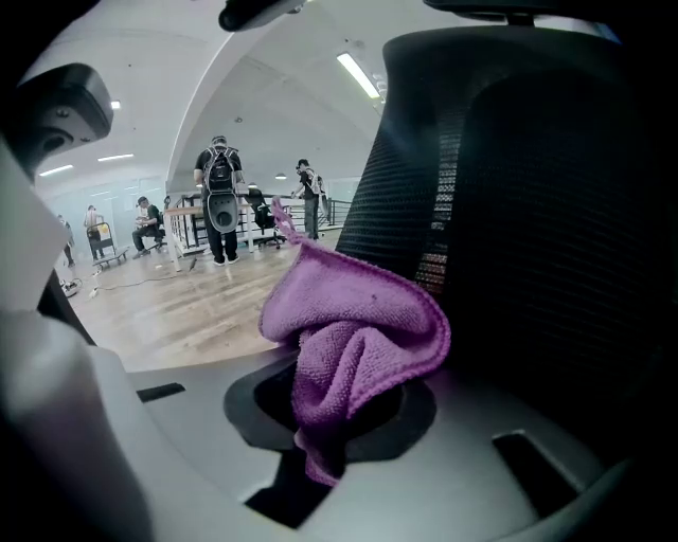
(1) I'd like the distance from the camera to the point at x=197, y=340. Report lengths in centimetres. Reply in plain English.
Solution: It's about 68.6 cm away.
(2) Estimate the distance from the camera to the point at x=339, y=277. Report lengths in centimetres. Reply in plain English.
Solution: 9.6 cm.
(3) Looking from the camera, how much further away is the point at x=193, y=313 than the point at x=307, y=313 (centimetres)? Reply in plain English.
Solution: Roughly 80.3 cm.
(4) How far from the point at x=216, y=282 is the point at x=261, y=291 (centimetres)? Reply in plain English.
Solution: Just about 59.5 cm.
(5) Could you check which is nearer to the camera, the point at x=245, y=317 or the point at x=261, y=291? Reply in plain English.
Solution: The point at x=245, y=317.
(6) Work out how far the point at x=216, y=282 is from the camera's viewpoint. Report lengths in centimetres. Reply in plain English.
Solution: 140.1 cm from the camera.
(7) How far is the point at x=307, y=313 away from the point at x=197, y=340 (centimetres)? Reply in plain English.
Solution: It comes to 105.8 cm.
